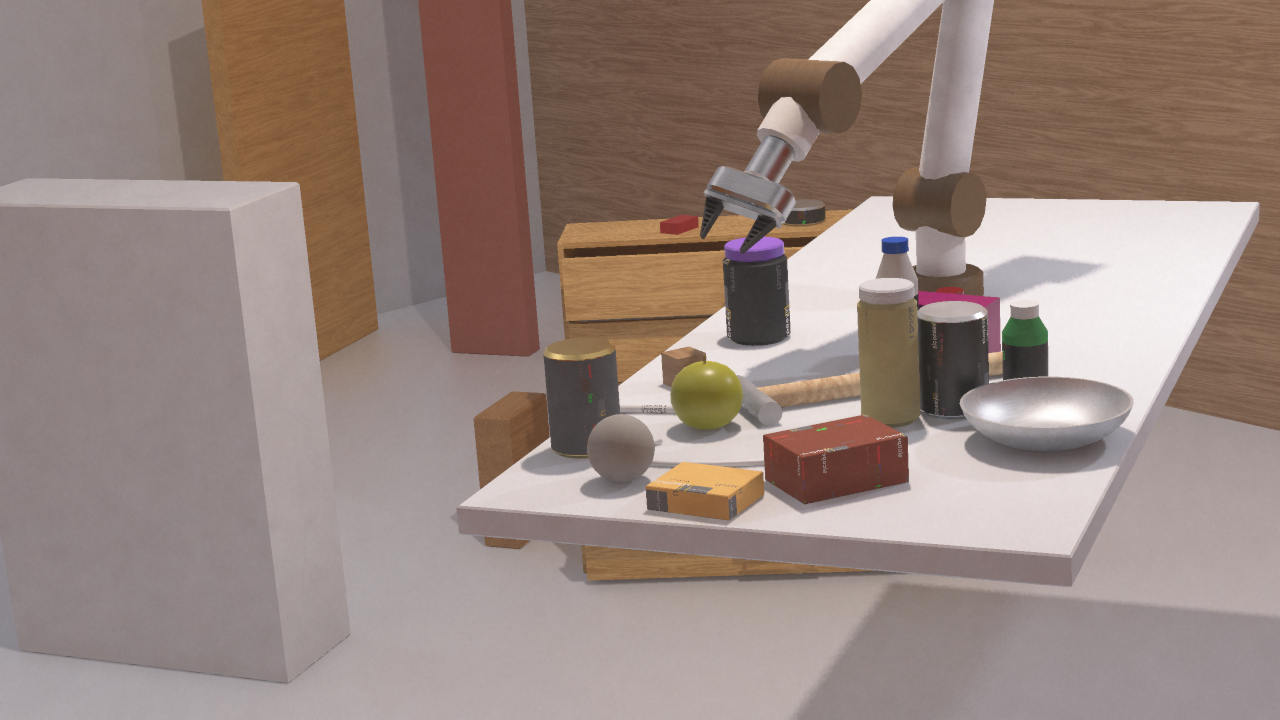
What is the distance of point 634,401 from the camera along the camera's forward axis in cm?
228.0

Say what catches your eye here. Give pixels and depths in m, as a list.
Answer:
- bottle (1024, 342): 2.174 m
- can (579, 391): 2.078 m

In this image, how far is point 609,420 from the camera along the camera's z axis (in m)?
2.004

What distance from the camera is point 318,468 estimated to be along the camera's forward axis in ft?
11.936

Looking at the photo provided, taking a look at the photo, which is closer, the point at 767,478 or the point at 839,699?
the point at 767,478

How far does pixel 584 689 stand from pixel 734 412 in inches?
56.65

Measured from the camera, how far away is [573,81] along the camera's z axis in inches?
241.11

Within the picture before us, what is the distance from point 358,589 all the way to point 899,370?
2.088 m

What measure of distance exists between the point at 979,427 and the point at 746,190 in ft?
1.379

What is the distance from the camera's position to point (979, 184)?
2573 mm

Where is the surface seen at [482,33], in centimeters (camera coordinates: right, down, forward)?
(-40.4, -83.8, 528.5)

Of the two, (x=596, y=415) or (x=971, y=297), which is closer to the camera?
(x=596, y=415)

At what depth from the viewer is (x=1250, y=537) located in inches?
154.94

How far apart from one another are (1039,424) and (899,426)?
0.143 m

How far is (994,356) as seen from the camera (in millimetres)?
2271

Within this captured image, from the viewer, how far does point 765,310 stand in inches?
96.34

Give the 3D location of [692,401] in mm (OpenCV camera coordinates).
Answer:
(54, 43, 2130)

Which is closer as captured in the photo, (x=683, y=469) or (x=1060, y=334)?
(x=683, y=469)
